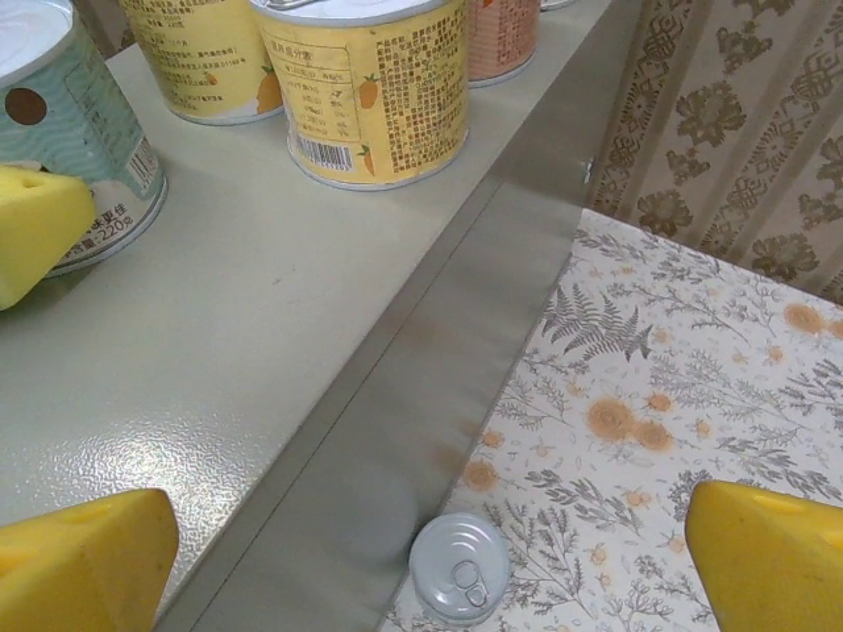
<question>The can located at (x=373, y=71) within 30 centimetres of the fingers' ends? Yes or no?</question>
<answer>yes</answer>
